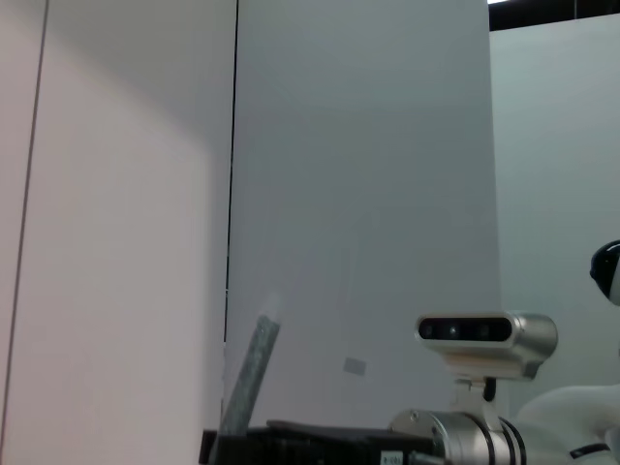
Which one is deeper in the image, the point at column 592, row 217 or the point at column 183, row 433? the point at column 592, row 217
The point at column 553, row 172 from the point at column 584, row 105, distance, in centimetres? 30.4 cm
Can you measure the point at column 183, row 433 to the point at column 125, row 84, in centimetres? 44.0 cm
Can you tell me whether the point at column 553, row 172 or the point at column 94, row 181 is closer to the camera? the point at column 94, row 181
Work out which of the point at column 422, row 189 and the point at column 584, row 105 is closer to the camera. the point at column 422, row 189
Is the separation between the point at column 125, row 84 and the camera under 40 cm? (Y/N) N
